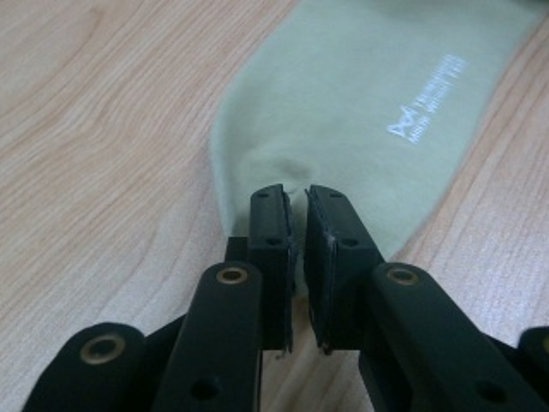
Q1. Work out how far the surface at <35, 42> is from the surface at <398, 265>. (in centimeters) Number only.
A1. 17.5

Q2. What's the range from the camera to the surface at <52, 266>? (in centimeters) Number only.
A2. 11.4

Q3. Is the surface at <115, 150> more than 20 centimeters from where the picture was taken? Return a boolean.
A3. false

Q4. Judging from the image, how far is the surface at <52, 266> from the surface at <273, 371>? (in centimeters) Number only.
A4. 7.5

